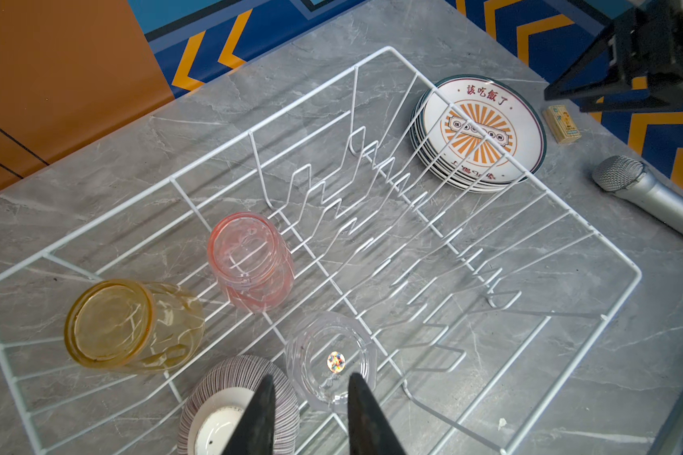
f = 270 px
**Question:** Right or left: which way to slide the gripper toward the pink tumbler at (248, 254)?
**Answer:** My answer: left.

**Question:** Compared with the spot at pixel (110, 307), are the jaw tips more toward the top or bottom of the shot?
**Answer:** The jaw tips are nearer the bottom of the shot than the spot at pixel (110, 307).

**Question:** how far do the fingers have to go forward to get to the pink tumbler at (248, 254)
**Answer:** Close to 135 mm.

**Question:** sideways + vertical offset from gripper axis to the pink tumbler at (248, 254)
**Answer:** Go 51 mm to the left and 27 mm down.

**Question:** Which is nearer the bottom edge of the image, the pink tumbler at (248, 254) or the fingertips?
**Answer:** The fingertips are nearer the bottom of the image than the pink tumbler at (248, 254).

